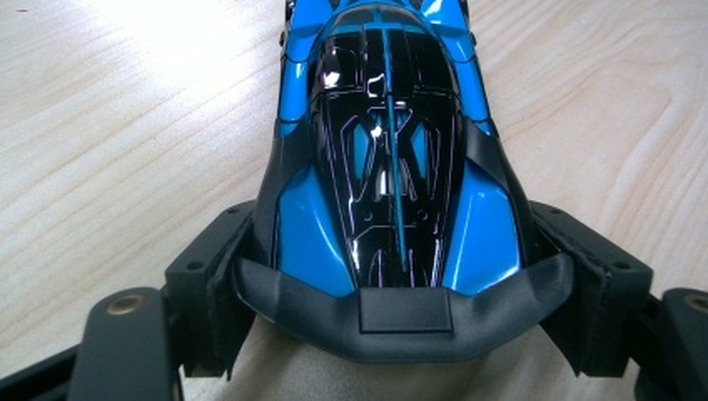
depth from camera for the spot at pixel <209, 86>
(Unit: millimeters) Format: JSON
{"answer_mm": 144}
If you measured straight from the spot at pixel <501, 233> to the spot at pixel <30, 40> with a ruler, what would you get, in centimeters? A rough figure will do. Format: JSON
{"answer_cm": 21}
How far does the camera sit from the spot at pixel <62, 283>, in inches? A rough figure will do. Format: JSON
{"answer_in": 4}
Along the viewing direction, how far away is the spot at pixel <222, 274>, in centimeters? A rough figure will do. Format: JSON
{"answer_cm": 7}
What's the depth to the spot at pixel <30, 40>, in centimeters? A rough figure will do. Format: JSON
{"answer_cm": 16}
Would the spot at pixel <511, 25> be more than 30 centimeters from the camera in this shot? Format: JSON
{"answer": false}
